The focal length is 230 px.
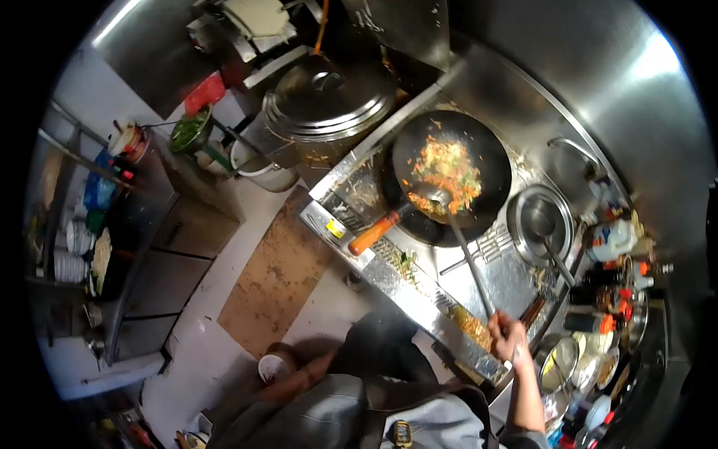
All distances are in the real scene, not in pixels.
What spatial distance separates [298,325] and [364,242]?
3.943 feet

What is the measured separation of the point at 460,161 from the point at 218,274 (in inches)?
70.24

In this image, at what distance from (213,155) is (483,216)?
175.6 centimetres

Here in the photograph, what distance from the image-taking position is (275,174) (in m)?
1.476

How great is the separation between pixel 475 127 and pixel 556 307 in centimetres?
70.1

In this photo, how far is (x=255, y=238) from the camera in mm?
1559

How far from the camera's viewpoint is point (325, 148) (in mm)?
785

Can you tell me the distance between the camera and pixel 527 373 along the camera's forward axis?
295 mm

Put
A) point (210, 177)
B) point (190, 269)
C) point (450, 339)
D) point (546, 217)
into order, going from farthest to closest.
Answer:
1. point (210, 177)
2. point (190, 269)
3. point (546, 217)
4. point (450, 339)

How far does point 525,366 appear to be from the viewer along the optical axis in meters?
0.303

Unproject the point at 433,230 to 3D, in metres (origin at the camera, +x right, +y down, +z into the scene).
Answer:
(0.165, -0.018, 0.628)

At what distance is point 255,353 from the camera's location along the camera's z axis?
1431 mm

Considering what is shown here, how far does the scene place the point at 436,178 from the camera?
2.290 feet

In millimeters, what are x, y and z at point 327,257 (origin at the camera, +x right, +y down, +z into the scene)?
(-315, 139, 1528)

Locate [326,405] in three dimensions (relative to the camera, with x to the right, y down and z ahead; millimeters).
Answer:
(-57, 202, 219)

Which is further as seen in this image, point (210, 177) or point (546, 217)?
point (210, 177)

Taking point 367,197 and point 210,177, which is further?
point 210,177

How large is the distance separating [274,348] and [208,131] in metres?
1.617

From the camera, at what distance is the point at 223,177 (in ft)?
5.048

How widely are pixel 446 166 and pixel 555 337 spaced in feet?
2.282

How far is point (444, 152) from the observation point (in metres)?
0.682

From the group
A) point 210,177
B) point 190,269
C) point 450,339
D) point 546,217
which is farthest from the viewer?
point 210,177
